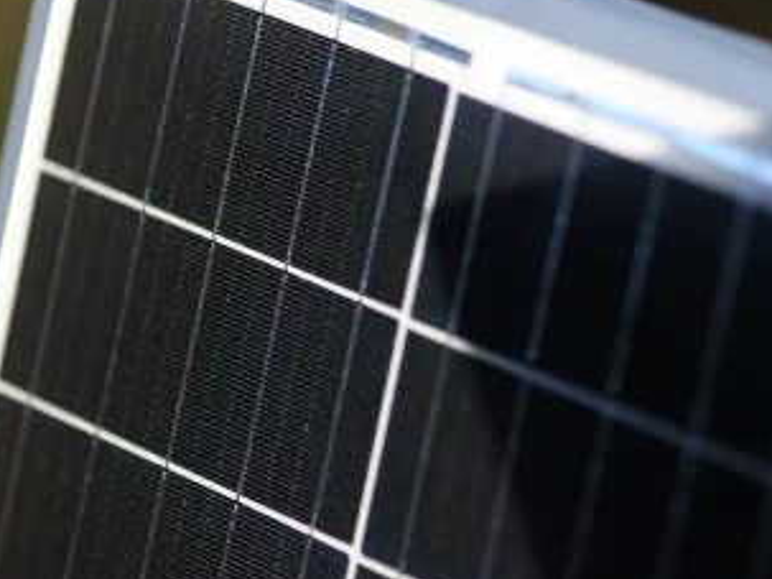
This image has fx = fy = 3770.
[request] If I'm looking through this camera, how far away is the solar panel seen at (457, 391)? Use metres.
[reply] The z-distance from the camera to the solar panel seen at (457, 391) is 1.39 m.
